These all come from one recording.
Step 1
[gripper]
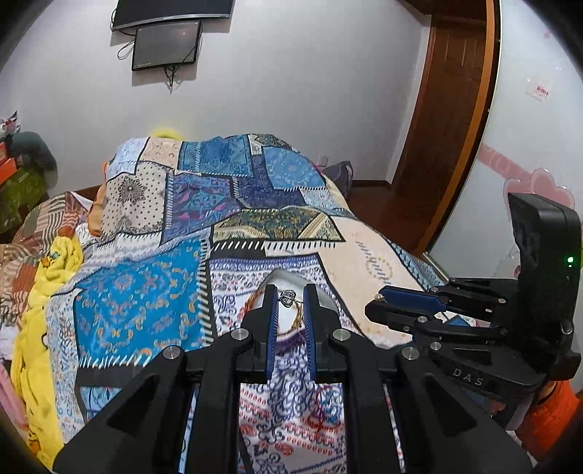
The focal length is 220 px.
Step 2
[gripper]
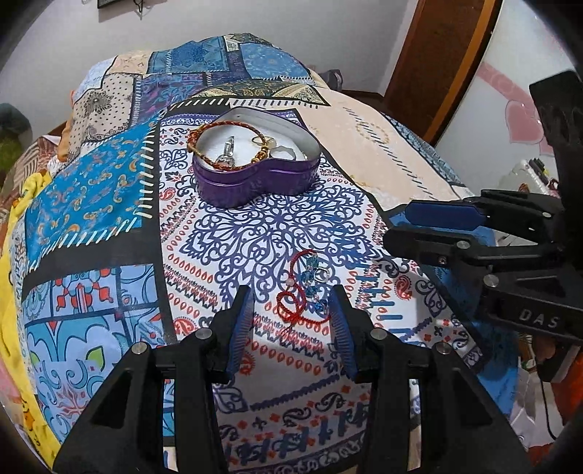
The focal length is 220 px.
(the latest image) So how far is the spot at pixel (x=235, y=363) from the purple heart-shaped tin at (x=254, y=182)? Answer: 11.8 centimeters
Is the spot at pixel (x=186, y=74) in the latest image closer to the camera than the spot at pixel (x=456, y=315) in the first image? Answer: No
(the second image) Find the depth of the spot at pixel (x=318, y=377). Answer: 10.0 centimeters
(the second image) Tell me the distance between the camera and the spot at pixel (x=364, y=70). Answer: 153.7 centimeters
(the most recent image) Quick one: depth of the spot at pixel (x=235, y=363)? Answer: 7.3 centimeters
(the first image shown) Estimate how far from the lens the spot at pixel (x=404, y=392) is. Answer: 5.2 centimeters
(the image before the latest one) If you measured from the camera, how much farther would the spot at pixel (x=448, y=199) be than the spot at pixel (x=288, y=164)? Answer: 22.0 centimeters
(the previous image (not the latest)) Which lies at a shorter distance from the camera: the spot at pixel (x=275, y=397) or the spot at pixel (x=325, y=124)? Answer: The spot at pixel (x=275, y=397)
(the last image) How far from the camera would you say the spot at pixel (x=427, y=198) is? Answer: 21.0 centimeters
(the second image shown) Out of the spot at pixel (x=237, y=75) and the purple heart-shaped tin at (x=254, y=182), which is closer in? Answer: The purple heart-shaped tin at (x=254, y=182)
